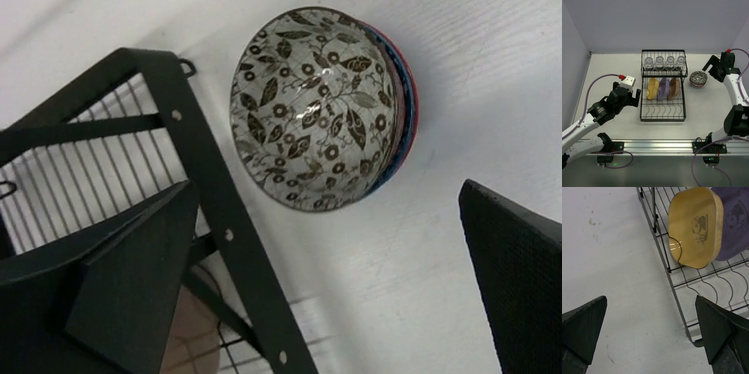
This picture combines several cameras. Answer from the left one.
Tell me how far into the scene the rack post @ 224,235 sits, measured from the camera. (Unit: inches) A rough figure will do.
I'd say 13 inches.

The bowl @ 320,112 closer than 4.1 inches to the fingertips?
Nope

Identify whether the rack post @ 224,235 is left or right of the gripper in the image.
The rack post @ 224,235? left.

